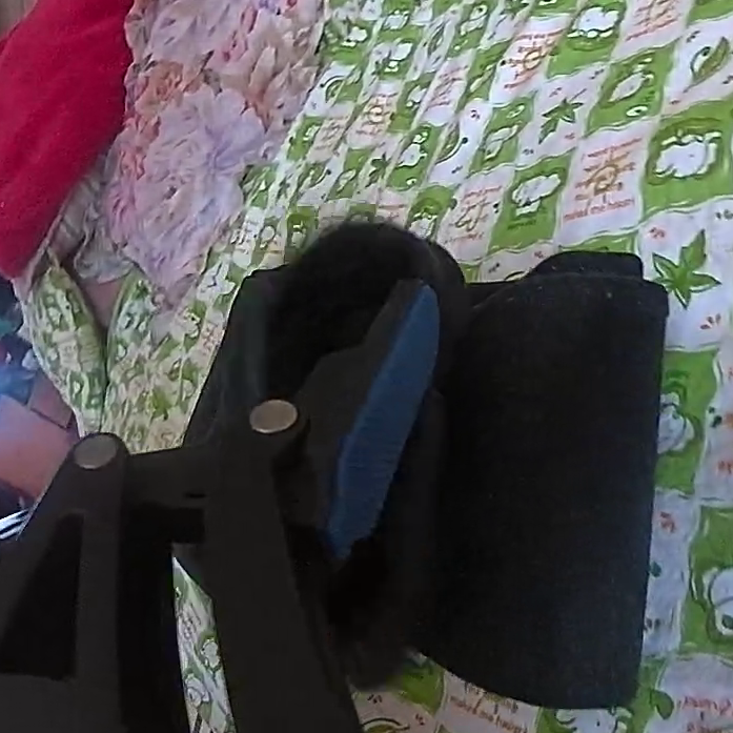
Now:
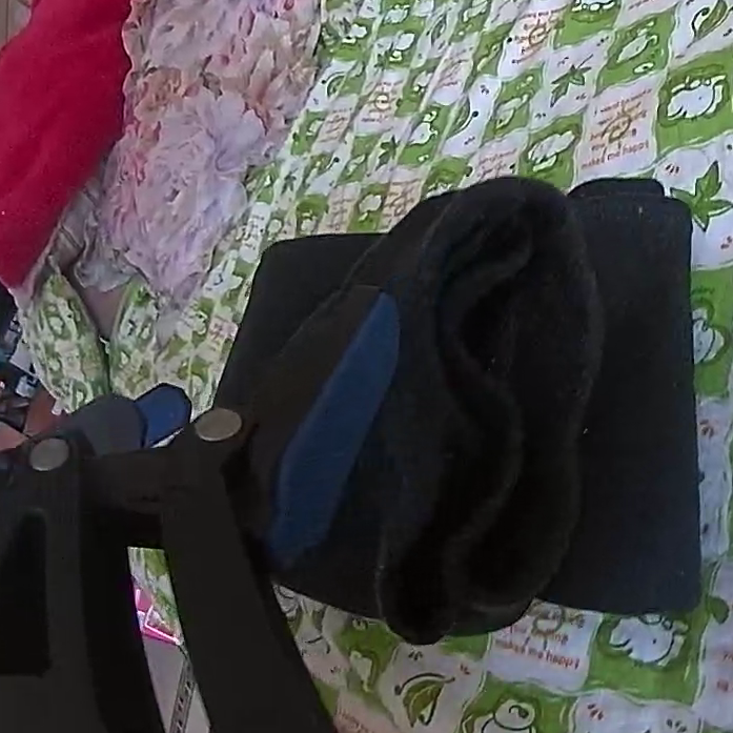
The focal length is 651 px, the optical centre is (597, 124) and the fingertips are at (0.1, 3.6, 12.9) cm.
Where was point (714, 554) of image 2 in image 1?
[663, 650]
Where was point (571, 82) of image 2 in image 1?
[561, 118]
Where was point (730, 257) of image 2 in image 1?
[709, 340]
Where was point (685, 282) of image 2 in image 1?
[657, 361]
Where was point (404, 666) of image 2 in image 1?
[365, 707]
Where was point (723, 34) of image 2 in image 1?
[722, 81]
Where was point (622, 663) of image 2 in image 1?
out of view
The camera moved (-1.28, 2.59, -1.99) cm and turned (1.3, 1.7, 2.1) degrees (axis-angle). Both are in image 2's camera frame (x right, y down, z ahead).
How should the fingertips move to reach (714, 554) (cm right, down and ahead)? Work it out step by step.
In image 1: (663, 650)
Lens distortion: too large to triangulate
Depth ≈ 15.0 cm
Right of the camera ≈ 3.3 cm
Down from the camera ≈ 12.0 cm
From the fingertips = (right, down, depth) - fingertips = (3.3, 12.0, 15.0) - (0.1, 3.6, 12.9) = (3.2, 8.4, 2.1) cm
Between the fingers? no
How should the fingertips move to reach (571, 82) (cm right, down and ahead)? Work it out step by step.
In image 1: (561, 118)
Lens distortion: small
With the camera's turn undone = (561, 118) rotated by (-1.3, -1.7, -2.1) degrees = (542, 134)
Parallax in y = 134 - 82 = 52 px
Pixels from centre = 134 - 124 = 10 px
Depth = (focal length · move down - pixels from centre · move ahead) / parallax = (651 · 2.59 - 10 · (-1.99)) / 52 = (1686.09 - (-19.9)) / 52 = 1705.99 / 52 = 32.8 cm
Right of the camera = (x - centre x) · depth / focal length = (571 - 597) · 32.8 / 651 = -1.3 cm
Down from the camera = (y - centre y) · depth / focal length = (82 - 124) · 32.8 / 651 = -2.1 cm
From the fingertips = (right, down, depth) - fingertips = (-1.3, -2.1, 32.8) - (0.1, 3.6, 12.9) = (-1.4, -5.7, 19.9) cm
Between the fingers? no
